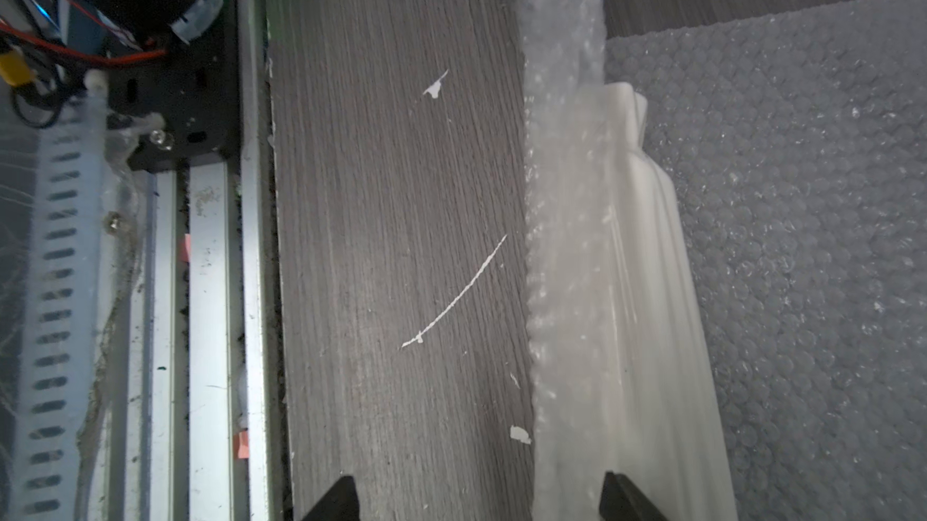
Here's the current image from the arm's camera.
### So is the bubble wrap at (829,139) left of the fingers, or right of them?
Right, judging by the image.

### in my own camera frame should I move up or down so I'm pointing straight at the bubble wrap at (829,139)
Move up in the image.

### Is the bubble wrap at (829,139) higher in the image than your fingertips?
Yes.

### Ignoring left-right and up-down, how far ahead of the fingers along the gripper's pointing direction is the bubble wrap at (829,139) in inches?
Still 5.7 inches.

